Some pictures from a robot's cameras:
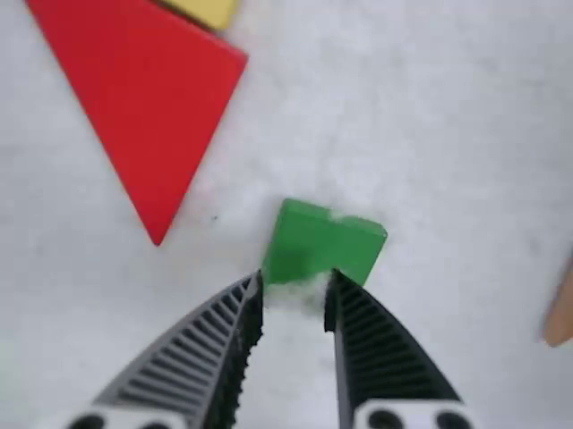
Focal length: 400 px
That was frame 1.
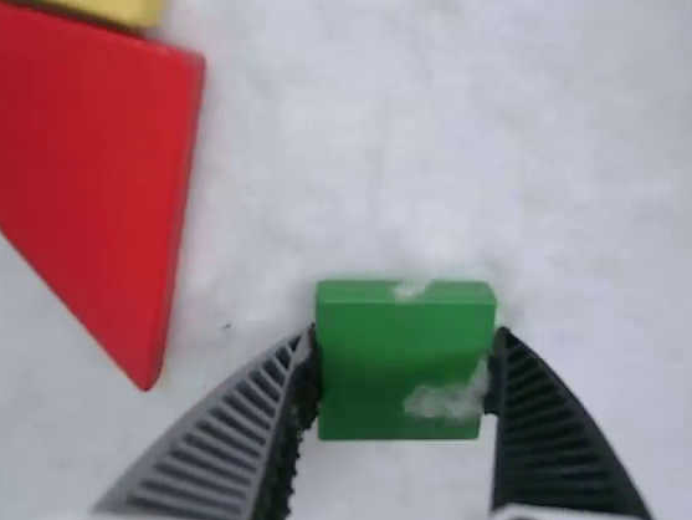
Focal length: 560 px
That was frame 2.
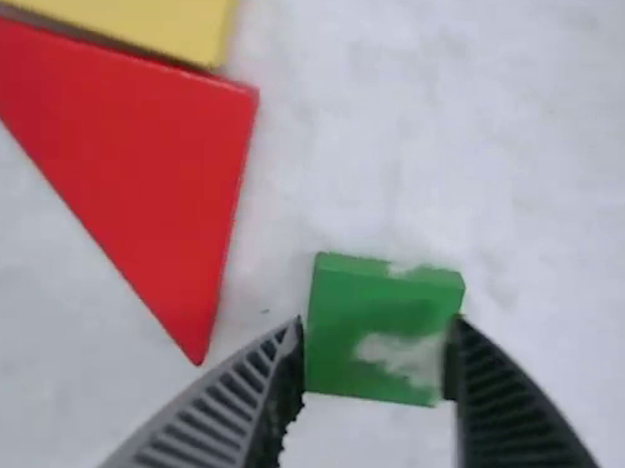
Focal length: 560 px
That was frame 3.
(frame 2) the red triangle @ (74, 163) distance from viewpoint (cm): 10
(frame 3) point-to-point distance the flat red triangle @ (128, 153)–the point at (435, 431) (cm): 11
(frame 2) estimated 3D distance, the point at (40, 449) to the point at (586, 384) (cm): 13
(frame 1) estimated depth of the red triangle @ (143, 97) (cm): 11
